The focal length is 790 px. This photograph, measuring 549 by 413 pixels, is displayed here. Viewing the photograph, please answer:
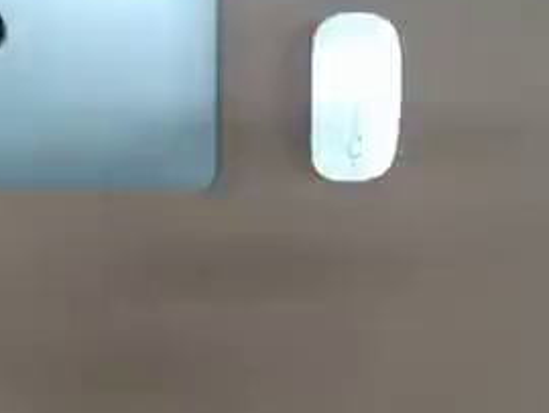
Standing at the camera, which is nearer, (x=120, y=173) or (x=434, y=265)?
(x=120, y=173)

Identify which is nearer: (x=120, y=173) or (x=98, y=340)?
(x=120, y=173)

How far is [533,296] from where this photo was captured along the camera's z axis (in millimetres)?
594

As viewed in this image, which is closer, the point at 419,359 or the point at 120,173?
the point at 120,173

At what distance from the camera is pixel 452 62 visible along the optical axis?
54.1cm

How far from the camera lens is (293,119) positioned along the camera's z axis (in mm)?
543

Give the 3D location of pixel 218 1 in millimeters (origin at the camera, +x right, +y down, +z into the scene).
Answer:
(-38, -135, 517)

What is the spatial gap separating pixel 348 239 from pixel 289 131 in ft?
0.295

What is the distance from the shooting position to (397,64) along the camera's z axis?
1.734ft

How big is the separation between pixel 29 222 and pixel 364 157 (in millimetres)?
240

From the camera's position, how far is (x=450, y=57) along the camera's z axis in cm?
54.0

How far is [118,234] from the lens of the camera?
556mm

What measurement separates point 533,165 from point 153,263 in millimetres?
276

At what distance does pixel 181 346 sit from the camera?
0.584 metres

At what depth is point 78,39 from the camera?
50.9 centimetres

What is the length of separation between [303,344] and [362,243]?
0.089 m

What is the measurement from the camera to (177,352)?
0.586 m

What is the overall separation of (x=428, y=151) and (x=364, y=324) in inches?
5.33

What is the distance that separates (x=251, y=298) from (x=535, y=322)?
0.694ft

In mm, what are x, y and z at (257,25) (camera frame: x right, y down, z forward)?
(-12, -120, 523)

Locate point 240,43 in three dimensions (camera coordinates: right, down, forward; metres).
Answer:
(-0.023, -0.109, 0.526)
